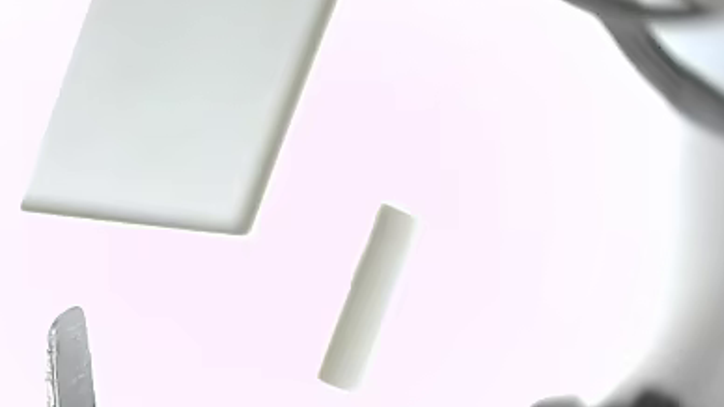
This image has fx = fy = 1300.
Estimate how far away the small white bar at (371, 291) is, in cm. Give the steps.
True size ~ 5.4 cm
Opposite edges: (336, 387), (401, 210)
Size in pixels = sqrt((401 - 336)**2 + (387 - 210)**2) = 189 px
Distance from the camera = focal length * true size / size in pixels = 1300 * 5.4 / 189 = 37.1 cm
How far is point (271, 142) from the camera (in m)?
0.32
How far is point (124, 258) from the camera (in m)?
0.30
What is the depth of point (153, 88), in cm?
28.6
